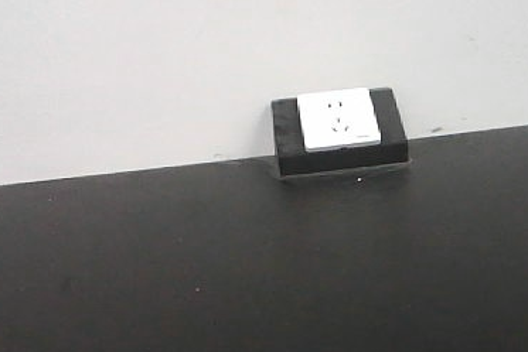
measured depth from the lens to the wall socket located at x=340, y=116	79.6 cm
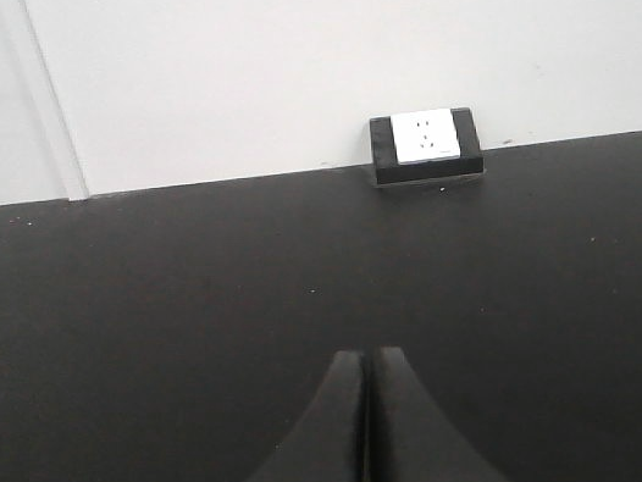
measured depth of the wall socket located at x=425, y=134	82.7 cm
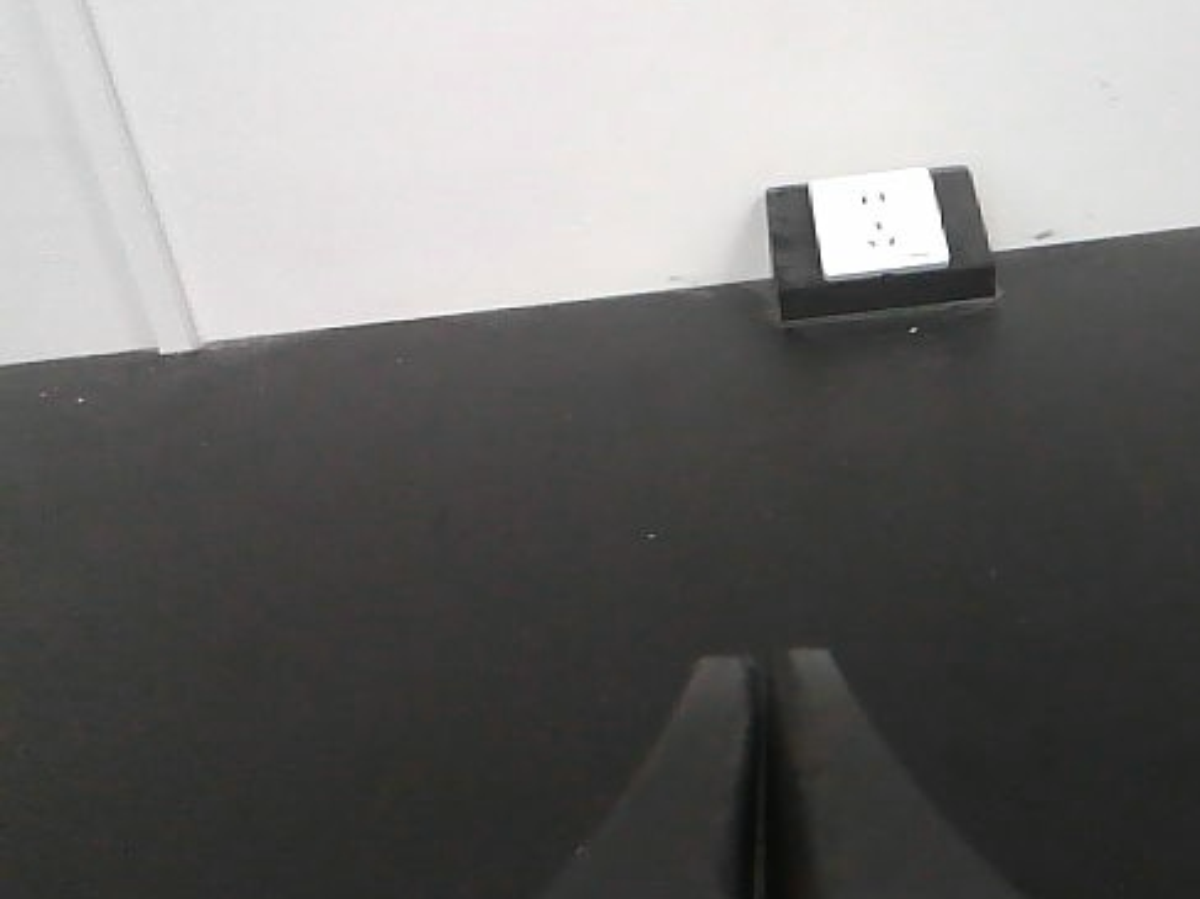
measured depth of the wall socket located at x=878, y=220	82.4 cm
